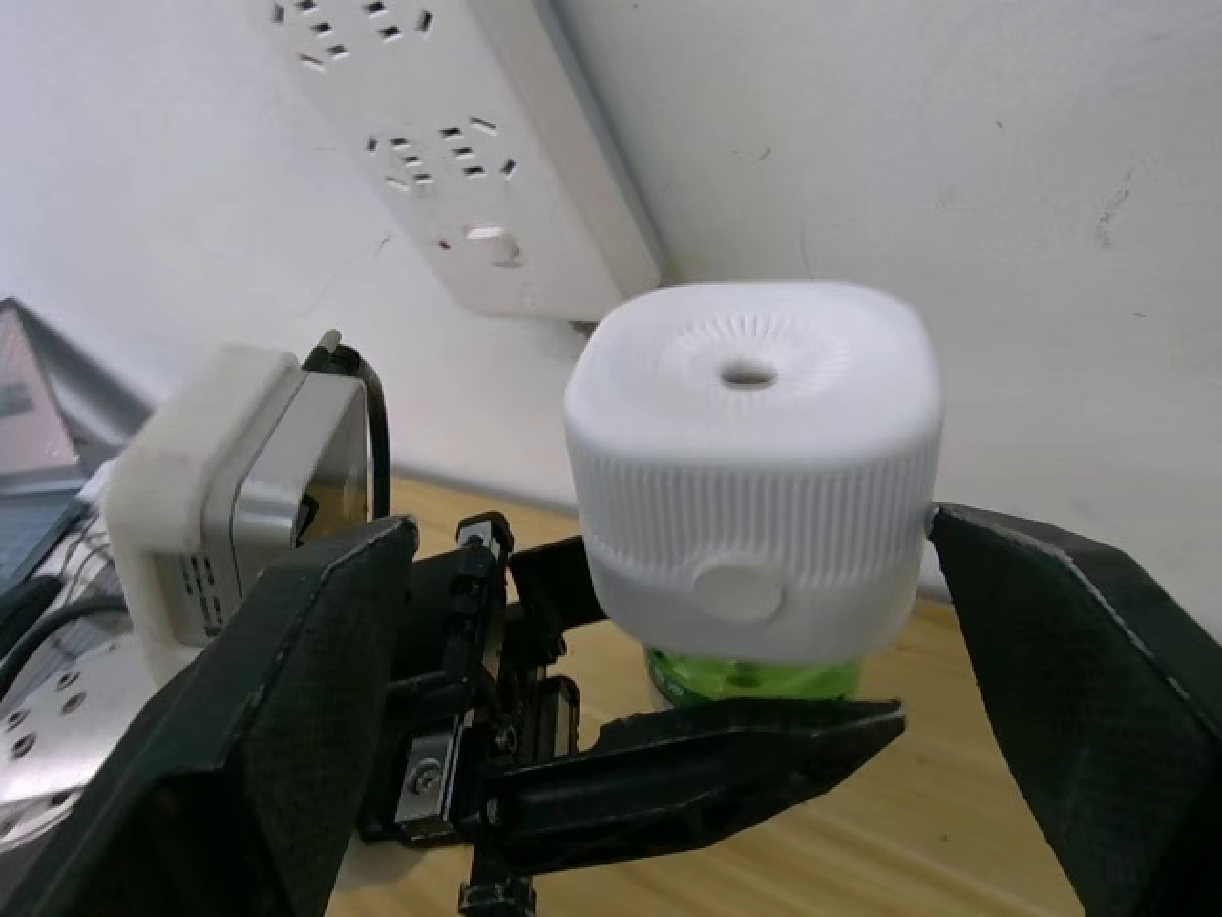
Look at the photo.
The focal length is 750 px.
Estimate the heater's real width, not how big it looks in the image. 46 mm
